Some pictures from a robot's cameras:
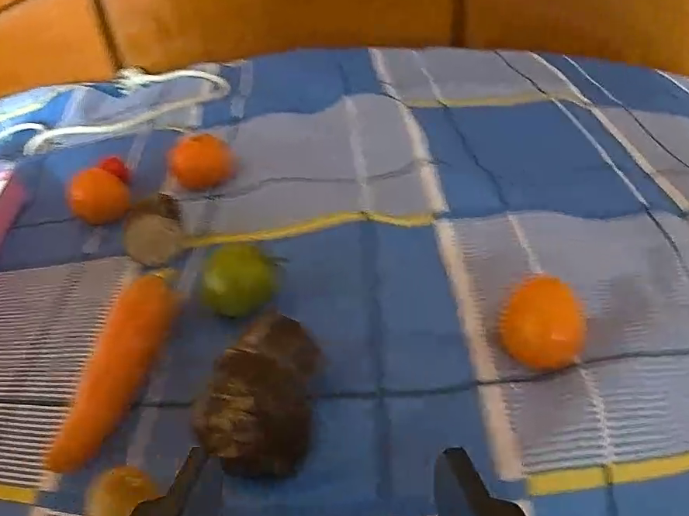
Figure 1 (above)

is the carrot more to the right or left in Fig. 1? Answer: left
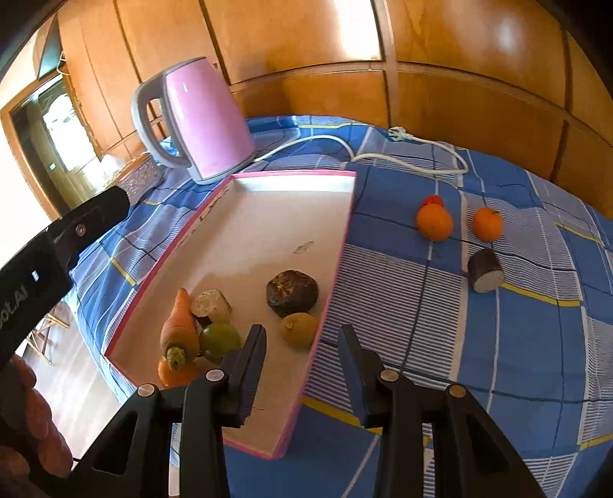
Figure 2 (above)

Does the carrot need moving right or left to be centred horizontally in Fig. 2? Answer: right
